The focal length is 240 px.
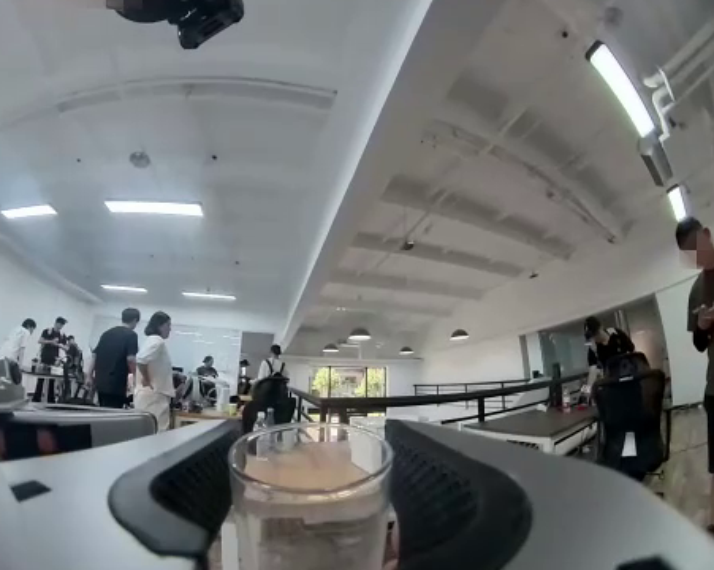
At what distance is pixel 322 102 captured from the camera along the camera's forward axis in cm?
189.5

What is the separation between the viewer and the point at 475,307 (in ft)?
22.94

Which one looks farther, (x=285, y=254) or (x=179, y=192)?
(x=285, y=254)

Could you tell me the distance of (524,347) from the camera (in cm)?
569.5

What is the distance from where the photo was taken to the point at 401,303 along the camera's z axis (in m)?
7.30

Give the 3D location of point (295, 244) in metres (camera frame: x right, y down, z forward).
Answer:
(-1.167, -0.792, 4.507)

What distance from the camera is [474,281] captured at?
6.46 m

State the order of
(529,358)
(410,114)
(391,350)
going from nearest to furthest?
(410,114) → (529,358) → (391,350)

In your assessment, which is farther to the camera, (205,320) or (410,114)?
(205,320)

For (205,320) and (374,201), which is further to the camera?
(205,320)

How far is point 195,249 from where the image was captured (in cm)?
431.7

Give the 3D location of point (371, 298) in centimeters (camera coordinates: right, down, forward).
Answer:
(42.0, 38.6, 702.4)

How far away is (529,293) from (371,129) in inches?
251.08

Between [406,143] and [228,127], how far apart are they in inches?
87.10

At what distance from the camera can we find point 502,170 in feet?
9.56

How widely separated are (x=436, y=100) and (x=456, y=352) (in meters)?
7.38

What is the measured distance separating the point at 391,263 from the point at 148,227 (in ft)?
16.67

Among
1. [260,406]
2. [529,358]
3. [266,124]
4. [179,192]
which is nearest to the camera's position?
[260,406]

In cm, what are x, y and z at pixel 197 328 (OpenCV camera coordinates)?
(-398.7, 105.7, 513.4)

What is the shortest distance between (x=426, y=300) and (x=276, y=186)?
561.5cm

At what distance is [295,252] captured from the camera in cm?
476.7

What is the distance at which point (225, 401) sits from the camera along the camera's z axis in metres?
2.06

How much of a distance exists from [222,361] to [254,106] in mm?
5357
